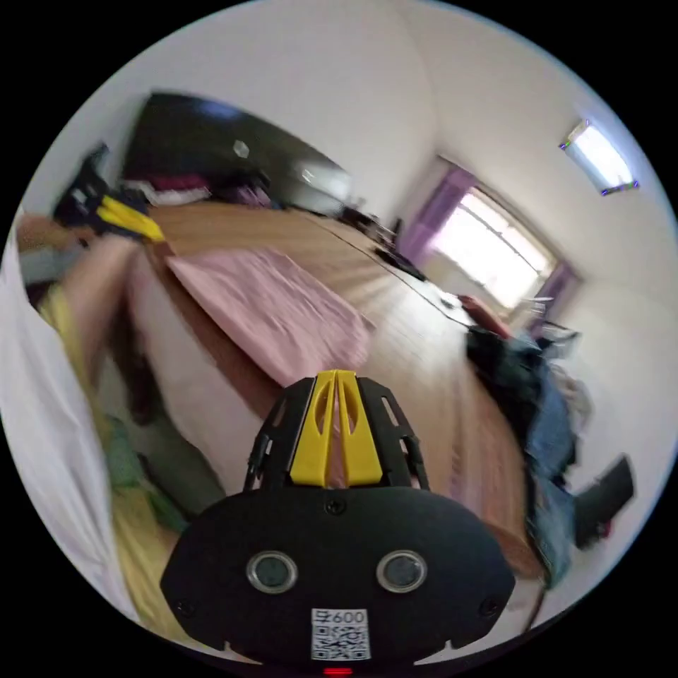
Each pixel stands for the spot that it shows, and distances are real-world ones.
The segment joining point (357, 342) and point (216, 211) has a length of 98cm.
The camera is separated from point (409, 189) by 389cm.
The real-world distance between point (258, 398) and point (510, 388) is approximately 88cm.
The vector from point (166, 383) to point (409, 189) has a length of 580cm.
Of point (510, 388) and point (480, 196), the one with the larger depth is point (480, 196).
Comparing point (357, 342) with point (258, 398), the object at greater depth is point (357, 342).
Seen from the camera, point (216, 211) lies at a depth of 77cm.
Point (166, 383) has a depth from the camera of 23cm.
